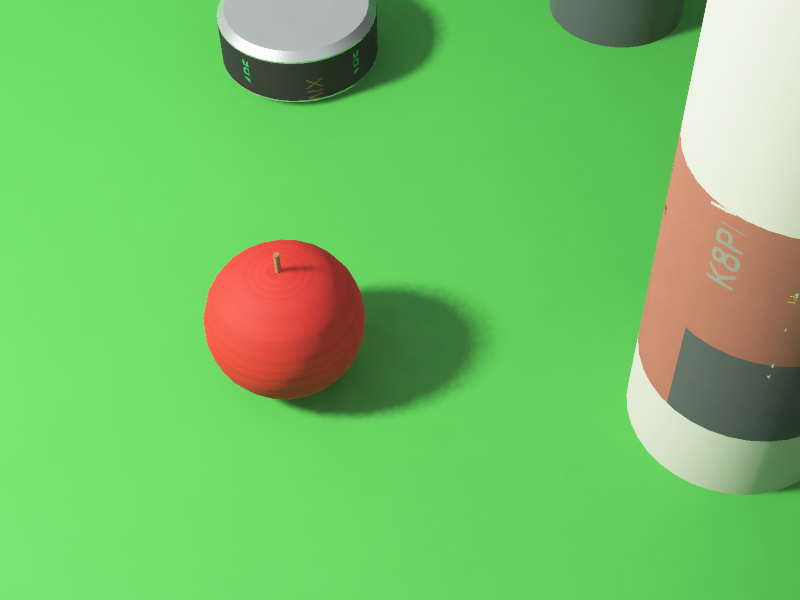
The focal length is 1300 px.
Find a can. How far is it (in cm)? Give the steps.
Pixel: (297, 46)
Edge pixels: (222, 51), (377, 51)
Size in the image = 377 - 222 = 155 px
Physical size ≈ 8.2 cm
Distance = focal length × physical size / size in the image = 1300 × 8.2 / 155 = 68.8 cm
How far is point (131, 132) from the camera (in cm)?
67.6
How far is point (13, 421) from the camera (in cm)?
56.1
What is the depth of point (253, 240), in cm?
62.6
